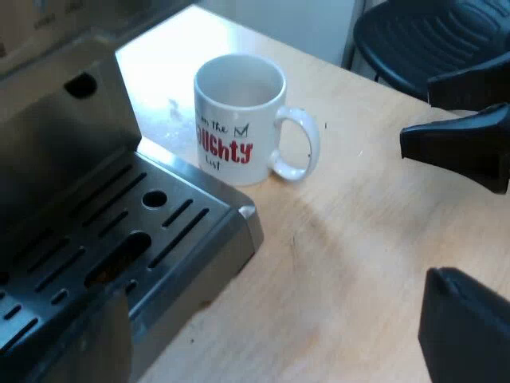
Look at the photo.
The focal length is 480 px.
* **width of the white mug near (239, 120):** 10 cm
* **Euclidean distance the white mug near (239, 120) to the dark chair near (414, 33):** 78 cm
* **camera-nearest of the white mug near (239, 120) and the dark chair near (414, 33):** the white mug
